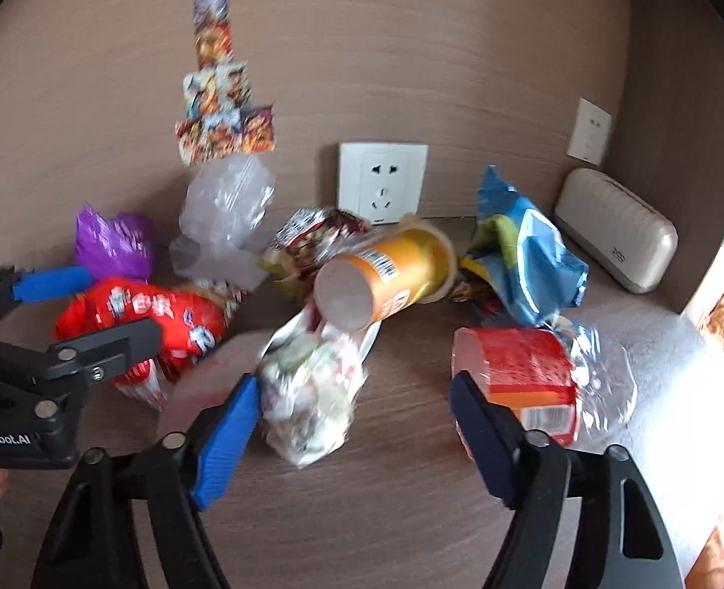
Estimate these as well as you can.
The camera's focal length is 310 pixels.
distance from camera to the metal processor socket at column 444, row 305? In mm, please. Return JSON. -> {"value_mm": null}
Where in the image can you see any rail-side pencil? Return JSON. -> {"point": null}
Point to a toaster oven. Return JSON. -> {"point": null}
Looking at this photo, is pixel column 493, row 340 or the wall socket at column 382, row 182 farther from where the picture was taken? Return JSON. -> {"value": "wall socket at column 382, row 182"}
